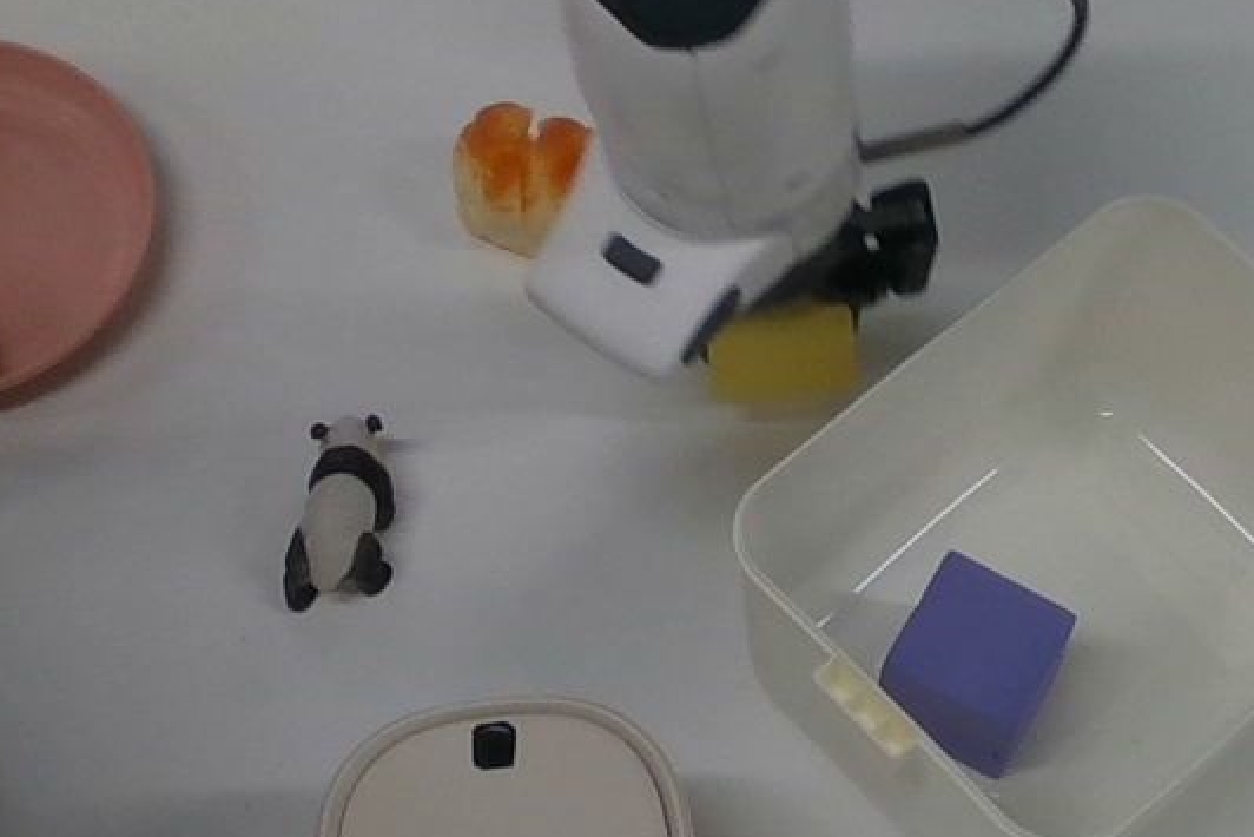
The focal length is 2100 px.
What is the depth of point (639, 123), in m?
0.635
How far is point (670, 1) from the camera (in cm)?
58.6
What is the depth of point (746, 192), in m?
0.683
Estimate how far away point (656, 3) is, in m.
0.587
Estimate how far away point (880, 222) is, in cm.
82.7
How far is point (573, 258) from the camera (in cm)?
72.6
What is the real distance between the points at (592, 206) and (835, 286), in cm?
15.3
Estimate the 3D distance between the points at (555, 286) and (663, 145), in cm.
9.9
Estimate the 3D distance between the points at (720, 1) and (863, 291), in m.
0.295
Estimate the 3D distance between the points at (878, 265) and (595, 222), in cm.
18.9
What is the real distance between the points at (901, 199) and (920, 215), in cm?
1.1
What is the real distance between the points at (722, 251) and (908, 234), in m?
0.140
